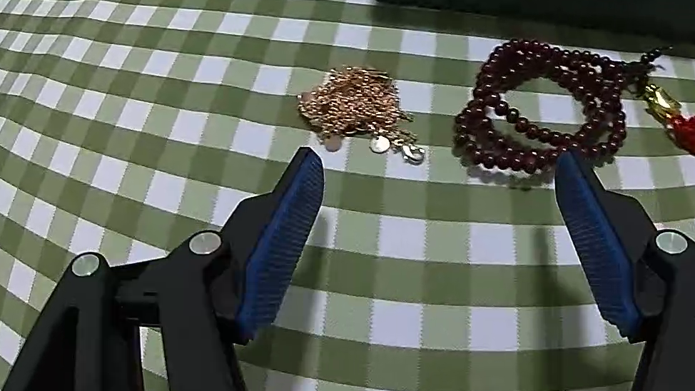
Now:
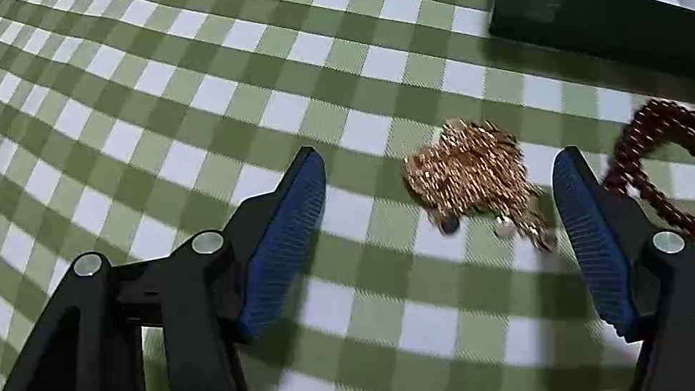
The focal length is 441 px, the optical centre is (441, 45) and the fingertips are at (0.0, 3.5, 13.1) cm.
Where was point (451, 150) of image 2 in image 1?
[335, 86]
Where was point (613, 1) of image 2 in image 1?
out of view
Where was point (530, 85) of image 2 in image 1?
[408, 38]
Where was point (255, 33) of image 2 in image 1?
[192, 17]
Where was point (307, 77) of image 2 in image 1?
[230, 44]
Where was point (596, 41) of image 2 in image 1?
out of view
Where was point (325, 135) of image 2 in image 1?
[240, 84]
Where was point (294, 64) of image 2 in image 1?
[221, 36]
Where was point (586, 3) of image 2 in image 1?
out of view
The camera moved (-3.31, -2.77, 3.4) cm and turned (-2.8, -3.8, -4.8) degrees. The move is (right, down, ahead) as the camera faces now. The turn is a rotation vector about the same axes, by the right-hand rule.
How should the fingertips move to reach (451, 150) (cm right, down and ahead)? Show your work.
Same point in image 1: (335, 86)
Lens distortion: small
Corrected for the turn = (335, 86) rotated by (2.8, 3.8, 4.8) degrees = (364, 56)
Parallax in y = 56 - 150 = -94 px
Pixels from centre = 56 - 45 = 11 px
Depth = (focal length · move down - pixels from centre · move ahead) / parallax = (441 · (-2.77) - 11 · 3.4) / (-94) = (-1221.57 - 37.4) / (-94) = -1258.97 / (-94) = 13.4 cm
Right of the camera = (x - centre x) · depth / focal length = (451 - 441) · 13.4 / 441 = 0.3 cm
Down from the camera = (y - centre y) · depth / focal length = (150 - 45) · 13.4 / 441 = 3.2 cm
Offset = (right, down, depth) - fingertips = (0.3, 3.2, 13.4) - (0.0, 3.5, 13.1) = (0.3, -0.3, 0.3) cm
Would closing now pinch that exact spot? yes
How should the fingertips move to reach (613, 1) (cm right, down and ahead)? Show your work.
Same point in image 1: out of view, so can't triangulate
Depth ≈ 14.4 cm
Right of the camera ≈ 6.0 cm
Down from the camera ≈ -1.6 cm
Offset = (right, down, depth) - fingertips = (6.0, -1.6, 14.4) - (0.0, 3.5, 13.1) = (6.0, -5.1, 1.3) cm
Would closing now pinch that exact spot? no
